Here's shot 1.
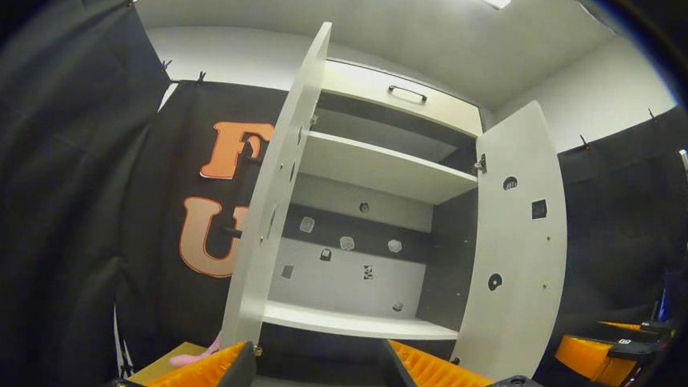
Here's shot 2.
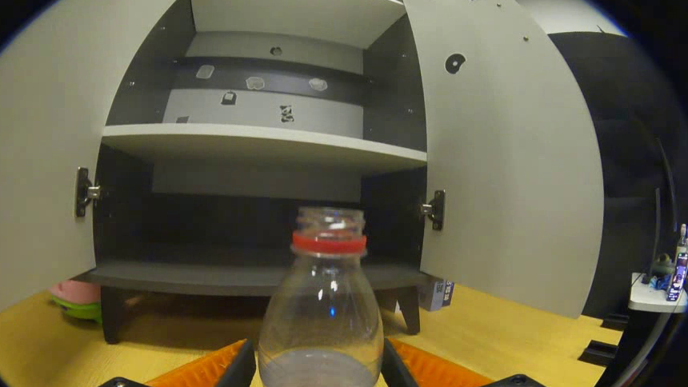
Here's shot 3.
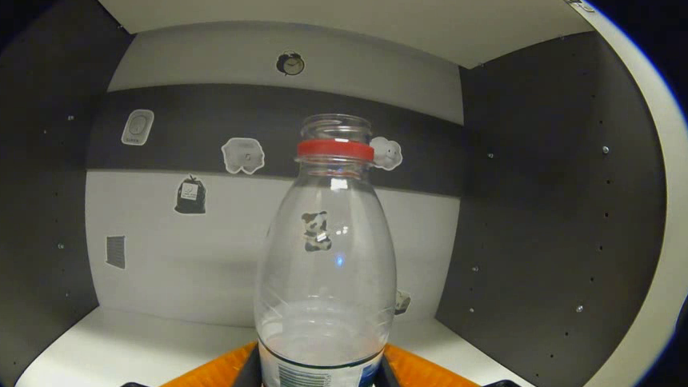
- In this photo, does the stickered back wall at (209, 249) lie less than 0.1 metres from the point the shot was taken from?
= no
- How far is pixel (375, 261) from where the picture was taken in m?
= 0.094
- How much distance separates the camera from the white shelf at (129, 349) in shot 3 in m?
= 0.148
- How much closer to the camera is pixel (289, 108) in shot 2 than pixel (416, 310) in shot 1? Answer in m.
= 0.171
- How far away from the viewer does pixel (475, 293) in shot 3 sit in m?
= 0.279
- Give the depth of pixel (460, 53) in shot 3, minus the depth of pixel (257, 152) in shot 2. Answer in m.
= -0.096
